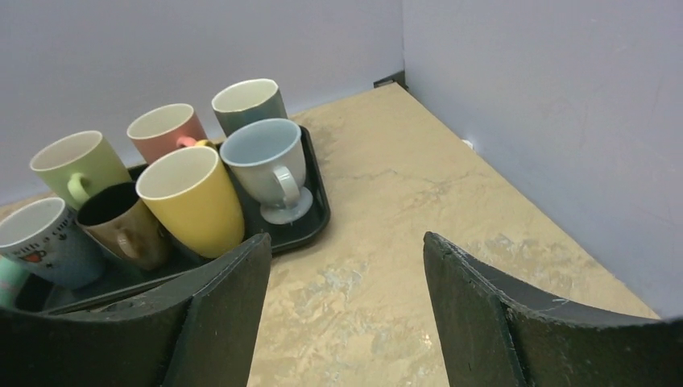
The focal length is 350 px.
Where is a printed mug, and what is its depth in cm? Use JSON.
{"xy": [44, 242], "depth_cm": 32.9}
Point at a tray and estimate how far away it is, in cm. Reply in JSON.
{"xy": [320, 212], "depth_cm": 40.2}
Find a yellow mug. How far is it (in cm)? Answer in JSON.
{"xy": [193, 197], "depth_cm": 31.3}
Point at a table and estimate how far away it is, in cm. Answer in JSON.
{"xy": [419, 201], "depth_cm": 39.4}
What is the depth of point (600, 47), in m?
0.267
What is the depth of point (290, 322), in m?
0.310
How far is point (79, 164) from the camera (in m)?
0.395
